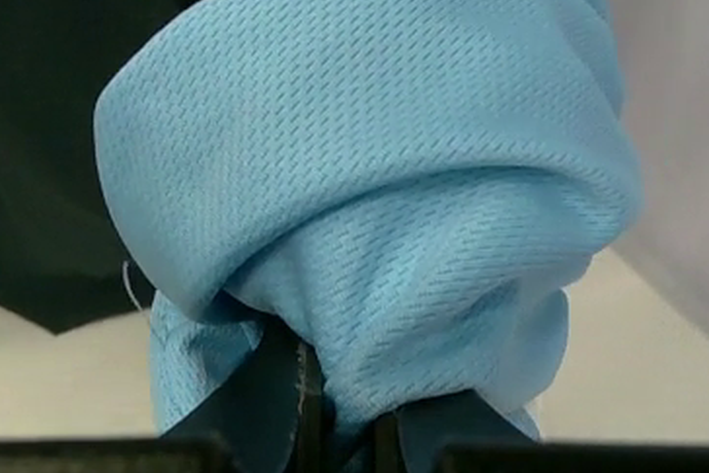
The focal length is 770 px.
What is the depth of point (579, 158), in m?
0.104
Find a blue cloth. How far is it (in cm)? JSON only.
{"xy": [373, 148], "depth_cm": 9.8}
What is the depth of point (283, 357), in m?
0.105
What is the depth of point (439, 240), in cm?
9.9
